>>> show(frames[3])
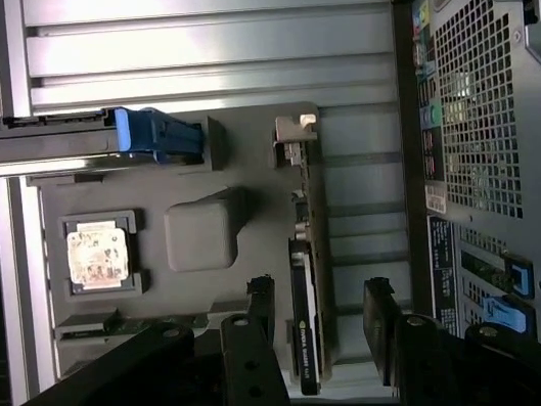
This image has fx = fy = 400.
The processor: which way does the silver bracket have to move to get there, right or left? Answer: left
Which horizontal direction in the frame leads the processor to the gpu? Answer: right
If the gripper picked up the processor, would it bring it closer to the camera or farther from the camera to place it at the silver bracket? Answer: closer
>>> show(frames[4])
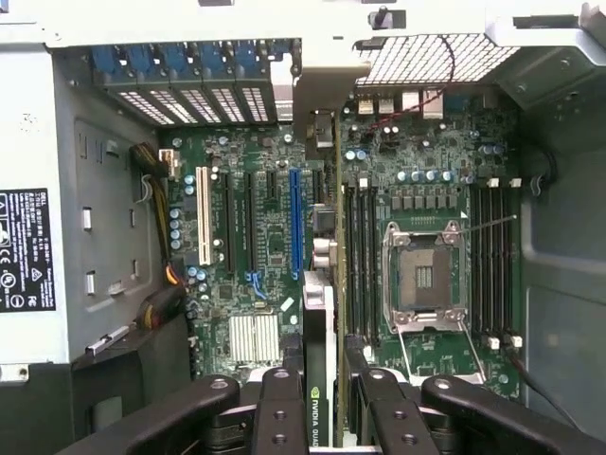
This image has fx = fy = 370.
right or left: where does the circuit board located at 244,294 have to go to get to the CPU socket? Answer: right
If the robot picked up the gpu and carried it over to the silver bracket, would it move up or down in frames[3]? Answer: up
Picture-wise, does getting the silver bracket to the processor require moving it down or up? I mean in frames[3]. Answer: down
